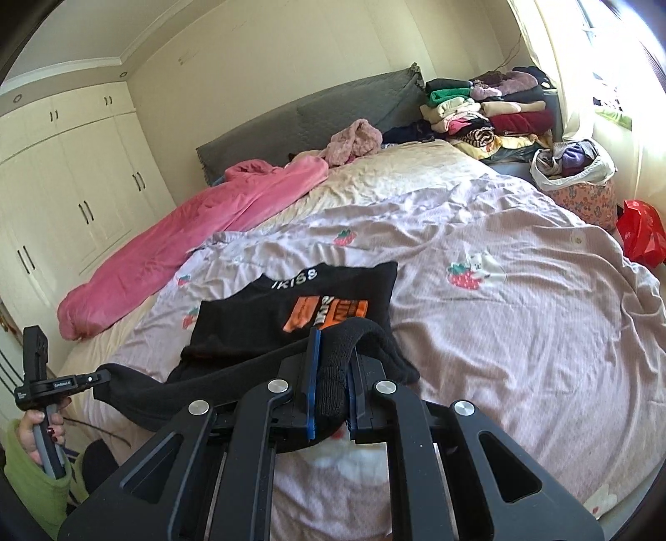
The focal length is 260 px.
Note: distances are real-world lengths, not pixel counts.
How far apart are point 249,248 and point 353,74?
6.674 ft

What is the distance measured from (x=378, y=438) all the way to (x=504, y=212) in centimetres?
49.0

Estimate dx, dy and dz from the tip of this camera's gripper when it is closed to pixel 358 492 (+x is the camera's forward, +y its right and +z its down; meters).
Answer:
(0.039, 0.024, 0.163)

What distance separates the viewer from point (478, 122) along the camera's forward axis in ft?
3.903

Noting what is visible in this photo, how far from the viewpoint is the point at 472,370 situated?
215 millimetres

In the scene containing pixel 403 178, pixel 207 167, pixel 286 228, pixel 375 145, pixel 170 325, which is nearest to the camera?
pixel 170 325

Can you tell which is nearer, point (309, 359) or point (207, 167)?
point (309, 359)

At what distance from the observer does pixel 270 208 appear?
105.7cm

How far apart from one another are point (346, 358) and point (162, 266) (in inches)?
41.64

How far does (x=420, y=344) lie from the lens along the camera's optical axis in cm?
27.2

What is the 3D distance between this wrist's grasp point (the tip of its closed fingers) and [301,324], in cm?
24.4

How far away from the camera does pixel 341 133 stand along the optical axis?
5.449ft

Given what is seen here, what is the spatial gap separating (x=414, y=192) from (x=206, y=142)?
2.448m

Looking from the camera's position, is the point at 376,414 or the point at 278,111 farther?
the point at 278,111

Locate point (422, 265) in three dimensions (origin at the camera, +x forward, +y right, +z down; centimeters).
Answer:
(40.2, 15.0, -1.3)

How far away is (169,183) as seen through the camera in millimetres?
2480

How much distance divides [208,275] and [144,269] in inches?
19.40

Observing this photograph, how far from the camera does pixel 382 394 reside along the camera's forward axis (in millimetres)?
70

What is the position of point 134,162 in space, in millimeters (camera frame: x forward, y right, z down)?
(2010, -2172, -1230)

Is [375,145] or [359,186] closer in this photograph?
[359,186]

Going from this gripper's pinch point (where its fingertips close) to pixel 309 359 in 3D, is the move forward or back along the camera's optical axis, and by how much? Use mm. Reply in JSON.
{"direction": "back", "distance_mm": 40}

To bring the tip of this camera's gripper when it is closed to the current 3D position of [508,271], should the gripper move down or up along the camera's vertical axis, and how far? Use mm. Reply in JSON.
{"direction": "up", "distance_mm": 39}

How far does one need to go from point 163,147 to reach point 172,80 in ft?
2.694

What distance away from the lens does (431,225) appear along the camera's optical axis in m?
0.472

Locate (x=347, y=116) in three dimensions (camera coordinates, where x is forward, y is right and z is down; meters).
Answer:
(1.777, 0.134, -1.263)

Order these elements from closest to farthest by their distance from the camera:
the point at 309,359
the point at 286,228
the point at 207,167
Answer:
the point at 309,359 < the point at 286,228 < the point at 207,167

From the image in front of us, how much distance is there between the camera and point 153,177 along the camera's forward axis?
231.1 cm
